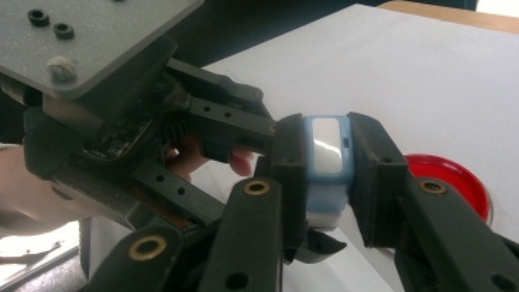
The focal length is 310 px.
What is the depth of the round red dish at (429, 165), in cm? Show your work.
Real size ≈ 5.9 cm
Edge pixels: (412, 154), (489, 204)
Apparent size = √((489 - 412)² + (204 - 154)²) = 92 px
Depth = focal length × real size / apparent size = 310 × 5.9 / 92 = 19.9 cm
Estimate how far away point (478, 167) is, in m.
0.226
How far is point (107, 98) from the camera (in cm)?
9.6
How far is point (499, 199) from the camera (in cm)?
20.1
